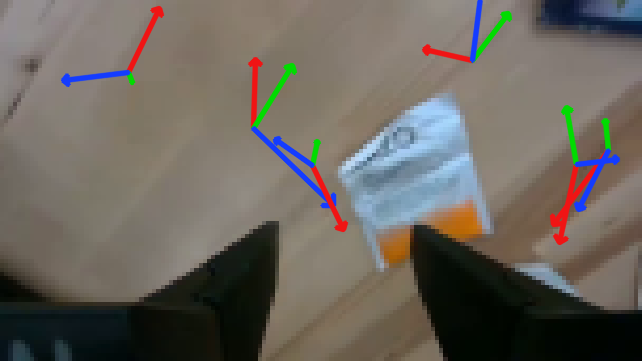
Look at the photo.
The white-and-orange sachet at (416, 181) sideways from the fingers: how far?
Something like 0.036 meters right.
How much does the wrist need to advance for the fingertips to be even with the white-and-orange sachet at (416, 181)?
Looks like 0.056 meters.
